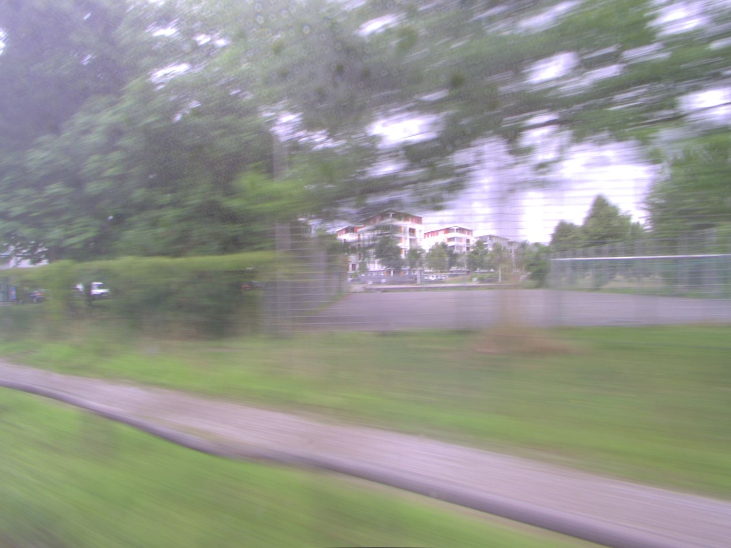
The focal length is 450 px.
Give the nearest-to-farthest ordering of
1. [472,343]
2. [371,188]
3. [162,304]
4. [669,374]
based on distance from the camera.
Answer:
[669,374] < [371,188] < [472,343] < [162,304]

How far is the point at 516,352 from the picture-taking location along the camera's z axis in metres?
7.74

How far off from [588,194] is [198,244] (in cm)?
1072

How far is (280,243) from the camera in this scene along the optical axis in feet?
50.8

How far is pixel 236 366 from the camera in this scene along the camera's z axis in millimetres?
7264

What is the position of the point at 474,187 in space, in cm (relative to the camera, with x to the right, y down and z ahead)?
(259, -197, 1058)

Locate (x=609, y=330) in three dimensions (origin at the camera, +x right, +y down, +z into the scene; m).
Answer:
(6.46, 1.45, 11.66)

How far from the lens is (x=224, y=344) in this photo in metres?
11.1

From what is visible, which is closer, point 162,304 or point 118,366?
point 118,366

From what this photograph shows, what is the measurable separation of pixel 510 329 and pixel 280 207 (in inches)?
184

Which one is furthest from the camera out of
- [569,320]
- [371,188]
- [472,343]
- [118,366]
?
[569,320]

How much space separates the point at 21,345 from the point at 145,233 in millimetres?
3539

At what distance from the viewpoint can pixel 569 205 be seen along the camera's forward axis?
1232 centimetres

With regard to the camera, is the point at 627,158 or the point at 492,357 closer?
the point at 627,158

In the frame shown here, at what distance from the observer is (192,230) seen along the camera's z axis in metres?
12.7

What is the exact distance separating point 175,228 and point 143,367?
5.84 metres

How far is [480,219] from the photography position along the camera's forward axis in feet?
41.0

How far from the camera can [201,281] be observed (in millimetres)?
11694

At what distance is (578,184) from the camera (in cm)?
1239

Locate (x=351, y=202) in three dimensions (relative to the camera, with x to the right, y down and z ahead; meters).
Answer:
(-0.29, -1.45, 9.60)

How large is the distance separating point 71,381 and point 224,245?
25.5ft

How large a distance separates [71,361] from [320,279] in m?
19.3

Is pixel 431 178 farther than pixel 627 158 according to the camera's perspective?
Yes
